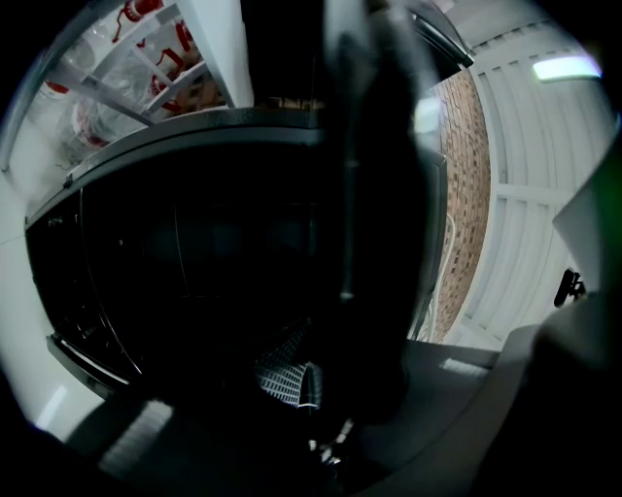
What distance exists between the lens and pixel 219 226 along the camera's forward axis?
1.185ft

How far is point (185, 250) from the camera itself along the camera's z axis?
1.162ft
